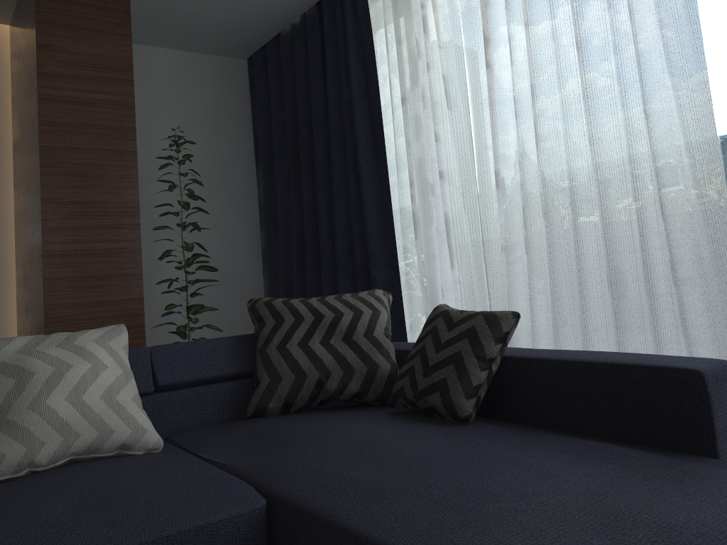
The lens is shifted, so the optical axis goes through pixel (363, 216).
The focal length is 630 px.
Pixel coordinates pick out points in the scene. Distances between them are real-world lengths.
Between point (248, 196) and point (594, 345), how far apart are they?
2938 mm

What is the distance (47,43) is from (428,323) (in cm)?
232

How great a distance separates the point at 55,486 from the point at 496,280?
1960 mm

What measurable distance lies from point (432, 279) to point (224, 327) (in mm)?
1869

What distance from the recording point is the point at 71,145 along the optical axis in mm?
3064

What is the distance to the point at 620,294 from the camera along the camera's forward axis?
2.35 m

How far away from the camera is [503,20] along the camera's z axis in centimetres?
288

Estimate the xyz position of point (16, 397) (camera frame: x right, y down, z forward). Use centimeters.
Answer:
(-98, 51, 177)

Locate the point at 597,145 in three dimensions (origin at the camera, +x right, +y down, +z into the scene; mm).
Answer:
(899, -275, 2411)

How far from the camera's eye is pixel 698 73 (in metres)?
2.13

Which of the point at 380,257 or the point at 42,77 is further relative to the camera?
the point at 380,257

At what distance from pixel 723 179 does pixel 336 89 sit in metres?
2.34

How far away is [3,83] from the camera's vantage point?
3.98 meters

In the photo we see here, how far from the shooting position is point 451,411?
1878 millimetres

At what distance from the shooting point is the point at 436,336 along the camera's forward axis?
2110 mm

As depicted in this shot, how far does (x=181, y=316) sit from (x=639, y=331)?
3.02 m

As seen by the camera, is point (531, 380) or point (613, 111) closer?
point (531, 380)

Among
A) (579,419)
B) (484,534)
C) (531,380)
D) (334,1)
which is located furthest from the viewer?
(334,1)

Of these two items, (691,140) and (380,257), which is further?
(380,257)

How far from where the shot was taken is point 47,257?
2940mm

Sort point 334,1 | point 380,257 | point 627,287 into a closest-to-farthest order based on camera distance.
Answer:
1. point 627,287
2. point 380,257
3. point 334,1

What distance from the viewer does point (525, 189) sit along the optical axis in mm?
2736

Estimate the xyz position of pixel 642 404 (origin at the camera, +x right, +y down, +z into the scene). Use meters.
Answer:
(0.72, 0.48, 1.61)
